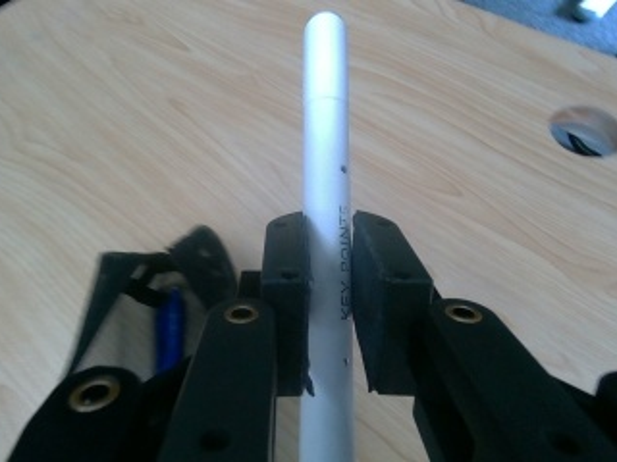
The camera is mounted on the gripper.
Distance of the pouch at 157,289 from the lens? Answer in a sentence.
I'd say 26.3 cm.
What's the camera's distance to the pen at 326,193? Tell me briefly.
Close to 9.7 cm.
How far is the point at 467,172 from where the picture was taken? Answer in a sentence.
The camera is 30.1 cm from the point at 467,172.
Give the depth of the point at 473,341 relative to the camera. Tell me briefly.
Approximately 6.5 cm.
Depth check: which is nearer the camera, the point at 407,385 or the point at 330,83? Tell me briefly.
The point at 407,385.
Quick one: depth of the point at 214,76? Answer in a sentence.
It's 36.5 cm away.
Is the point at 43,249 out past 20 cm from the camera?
Yes
